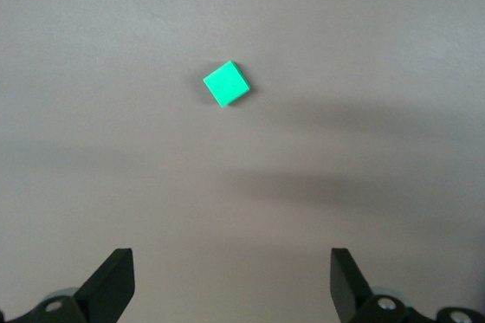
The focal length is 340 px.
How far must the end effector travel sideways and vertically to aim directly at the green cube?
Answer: 1.7 centimetres to the left and 10.7 centimetres up
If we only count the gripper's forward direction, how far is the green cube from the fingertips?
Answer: 18.9 centimetres
